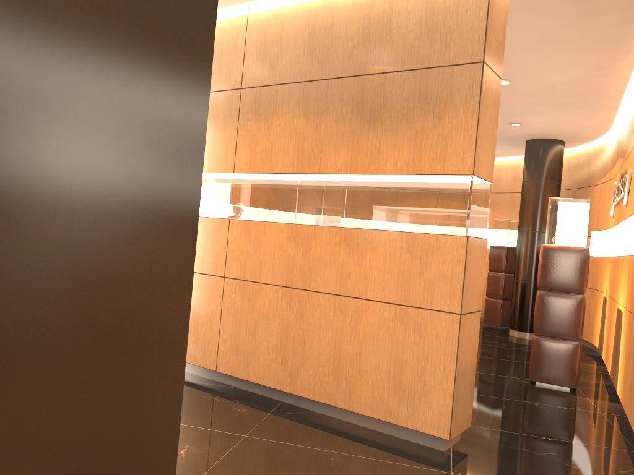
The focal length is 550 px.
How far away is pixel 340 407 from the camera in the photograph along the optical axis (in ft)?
13.4

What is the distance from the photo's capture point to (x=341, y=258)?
4145 mm

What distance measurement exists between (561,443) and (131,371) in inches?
162

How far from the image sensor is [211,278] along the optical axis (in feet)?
16.1

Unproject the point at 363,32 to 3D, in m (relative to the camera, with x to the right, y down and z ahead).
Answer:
(0.35, -1.55, 4.14)

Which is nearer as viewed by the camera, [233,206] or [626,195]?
[233,206]

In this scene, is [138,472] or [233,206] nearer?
[138,472]

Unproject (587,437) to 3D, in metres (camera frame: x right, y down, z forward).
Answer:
(2.08, 1.54, 4.23)

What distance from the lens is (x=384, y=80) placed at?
4013mm

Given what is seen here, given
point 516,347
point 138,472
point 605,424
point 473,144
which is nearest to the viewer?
point 138,472

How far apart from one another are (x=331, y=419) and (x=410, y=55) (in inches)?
107

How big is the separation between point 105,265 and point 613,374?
625cm

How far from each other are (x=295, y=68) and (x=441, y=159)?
60.3 inches

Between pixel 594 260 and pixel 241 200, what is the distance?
640 centimetres

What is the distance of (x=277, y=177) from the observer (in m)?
4.55

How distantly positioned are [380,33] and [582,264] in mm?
3302

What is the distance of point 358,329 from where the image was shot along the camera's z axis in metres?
4.03

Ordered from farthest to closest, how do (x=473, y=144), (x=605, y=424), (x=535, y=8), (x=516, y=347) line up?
1. (x=516, y=347)
2. (x=605, y=424)
3. (x=535, y=8)
4. (x=473, y=144)

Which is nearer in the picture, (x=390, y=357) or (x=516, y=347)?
(x=390, y=357)

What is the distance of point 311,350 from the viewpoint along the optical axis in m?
4.26

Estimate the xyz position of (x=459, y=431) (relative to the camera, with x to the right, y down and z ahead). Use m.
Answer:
(0.96, 1.32, 3.72)

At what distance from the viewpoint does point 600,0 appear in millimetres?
4115

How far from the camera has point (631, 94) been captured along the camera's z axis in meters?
6.45
